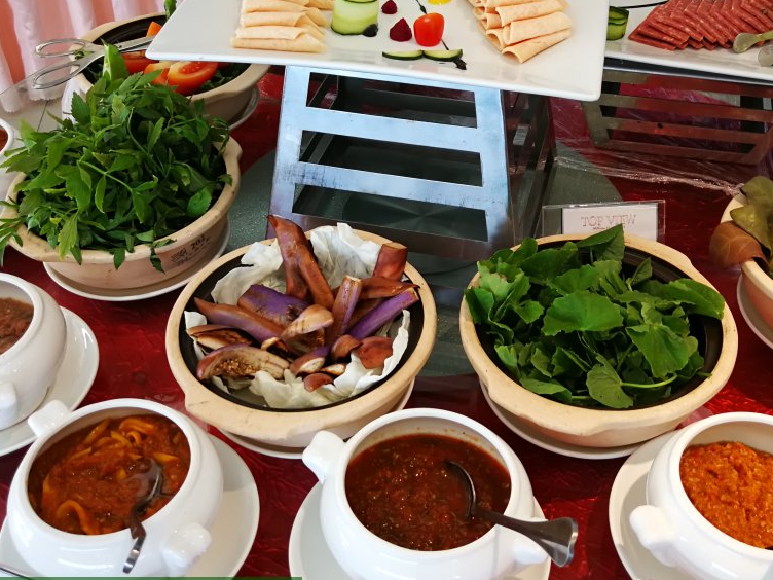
estimated width of the beige clay serving bowl located at <606, 419> (centimetres) = 18.2
viewer distance to the beige clay serving bowl located at <606, 419> (centimetres) = 81.9
closer one (the white plate with meat located at <720, 20>, the white ceramic tureen located at <733, 554>) = white ceramic tureen
Euclidean distance the white ceramic tureen located at <733, 554> to the beige clay serving bowl located at <606, 419> (centimetres) = 13.0
